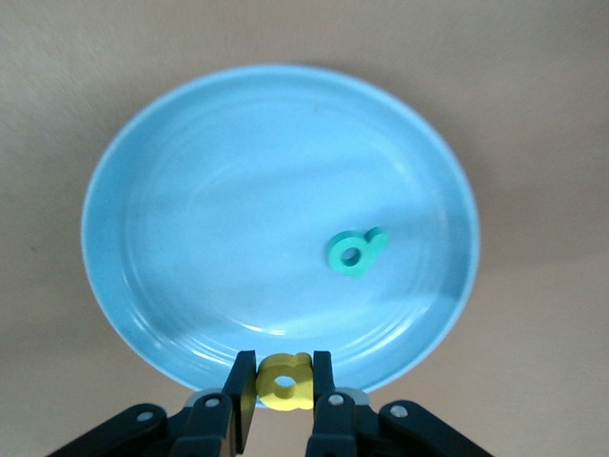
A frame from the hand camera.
Depth of pixel (49, 374) from the viewer (centimeters)?
24.9
From the camera, how far is pixel (343, 267) (centimeters)?
20.2
I need to know if pixel (412, 309) is closer than 30 cm to the camera.
yes
Check whether the distance from the camera to pixel (358, 31) is below 30 cm.
yes
From where this photo was taken, how far away is pixel (559, 176) (centimeters)?
19.2
What's the distance from my viewpoint to pixel (590, 70) (centimeters)?
16.9
Estimate how far from the lens pixel (392, 200) is. Report lengths in centimeters.
19.1
